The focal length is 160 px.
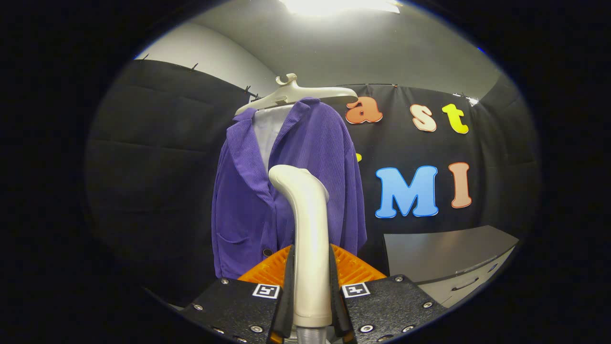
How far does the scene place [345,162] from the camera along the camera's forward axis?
11.13 inches

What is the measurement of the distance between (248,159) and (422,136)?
87.6 centimetres

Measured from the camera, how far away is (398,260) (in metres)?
0.28

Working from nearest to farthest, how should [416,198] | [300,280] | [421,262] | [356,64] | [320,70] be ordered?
[300,280] < [421,262] < [416,198] < [356,64] < [320,70]

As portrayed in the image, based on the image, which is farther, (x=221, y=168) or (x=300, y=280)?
(x=221, y=168)

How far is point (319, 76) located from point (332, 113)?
2.76 meters

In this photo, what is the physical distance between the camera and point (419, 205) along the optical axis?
64.0 centimetres

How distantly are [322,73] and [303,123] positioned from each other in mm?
2717

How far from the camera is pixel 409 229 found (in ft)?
2.09

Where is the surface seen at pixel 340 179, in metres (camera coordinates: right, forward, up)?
(0.053, 0.269, -0.004)

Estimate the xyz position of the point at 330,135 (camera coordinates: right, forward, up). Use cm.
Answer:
(3.8, 28.4, 9.1)

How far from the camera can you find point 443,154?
621 mm

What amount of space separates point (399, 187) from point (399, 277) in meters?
0.75

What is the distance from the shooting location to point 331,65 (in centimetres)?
189.8

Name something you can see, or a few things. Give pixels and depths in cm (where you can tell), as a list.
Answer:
- purple jacket (248, 200): 30.1 cm
- table (444, 252)
- pale hanger (291, 95)
- garment steamer (308, 229): 12.2 cm

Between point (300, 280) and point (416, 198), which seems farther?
point (416, 198)

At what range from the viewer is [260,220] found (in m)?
0.28

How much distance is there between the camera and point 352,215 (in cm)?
26.4
